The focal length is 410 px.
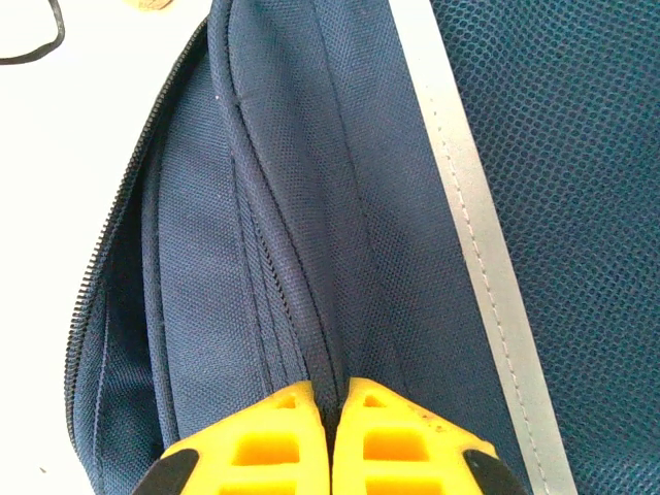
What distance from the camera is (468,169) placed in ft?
0.360

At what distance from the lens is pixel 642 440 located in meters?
0.107

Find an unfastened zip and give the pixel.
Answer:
[103, 258]

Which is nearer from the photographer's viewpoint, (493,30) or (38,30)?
(493,30)

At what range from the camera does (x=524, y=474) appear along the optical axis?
108mm

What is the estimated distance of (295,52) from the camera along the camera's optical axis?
0.108m

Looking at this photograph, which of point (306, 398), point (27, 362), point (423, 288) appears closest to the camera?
point (306, 398)

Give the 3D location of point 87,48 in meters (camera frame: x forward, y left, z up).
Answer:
(0.374, 0.226, 0.189)

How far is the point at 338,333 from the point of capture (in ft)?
0.313

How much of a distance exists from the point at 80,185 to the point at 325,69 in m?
0.336

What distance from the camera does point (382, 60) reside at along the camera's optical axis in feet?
0.369

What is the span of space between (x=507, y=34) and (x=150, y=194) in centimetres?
11.0

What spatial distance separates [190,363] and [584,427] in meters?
0.109

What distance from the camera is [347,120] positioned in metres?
0.112

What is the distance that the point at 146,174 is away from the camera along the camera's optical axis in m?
0.118

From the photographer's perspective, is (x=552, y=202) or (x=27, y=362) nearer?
(x=552, y=202)

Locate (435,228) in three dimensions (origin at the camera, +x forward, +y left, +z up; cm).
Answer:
(11.2, -2.9, 0.6)
